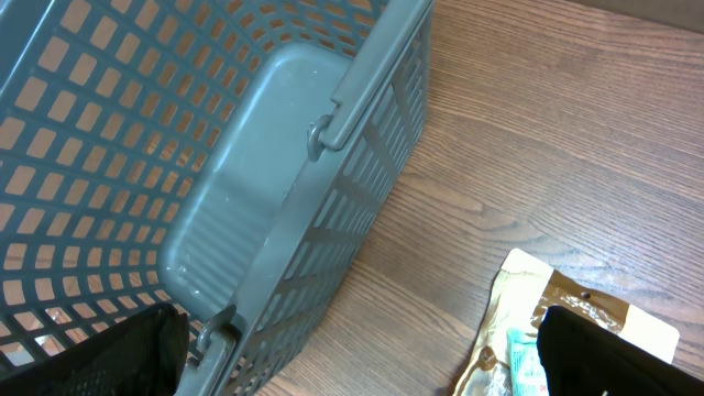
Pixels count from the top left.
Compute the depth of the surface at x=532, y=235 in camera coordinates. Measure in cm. approximately 37.1 cm
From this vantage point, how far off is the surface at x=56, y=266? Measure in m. approximately 0.345 m
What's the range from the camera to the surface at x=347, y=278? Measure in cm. approximately 41.8 cm
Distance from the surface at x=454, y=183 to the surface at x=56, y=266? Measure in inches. approximately 16.4 in
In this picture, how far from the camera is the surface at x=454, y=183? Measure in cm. approximately 40.3 cm
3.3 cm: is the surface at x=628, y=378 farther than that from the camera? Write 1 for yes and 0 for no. 1
